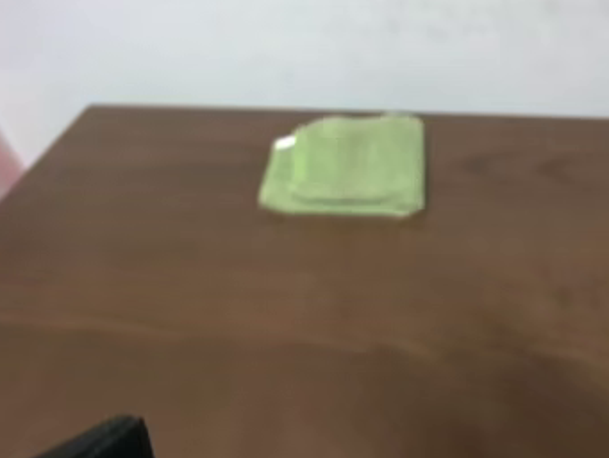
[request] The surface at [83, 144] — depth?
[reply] 31.1 inches
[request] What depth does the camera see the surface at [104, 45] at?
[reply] 33.4 inches
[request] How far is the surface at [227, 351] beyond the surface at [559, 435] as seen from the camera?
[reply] 4.6 inches
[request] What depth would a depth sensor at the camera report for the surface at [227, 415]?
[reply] 18.1 inches
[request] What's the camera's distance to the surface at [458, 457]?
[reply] 15.5 inches
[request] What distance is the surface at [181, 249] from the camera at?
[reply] 24.0 inches
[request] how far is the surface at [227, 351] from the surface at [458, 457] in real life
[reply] 8.3 inches
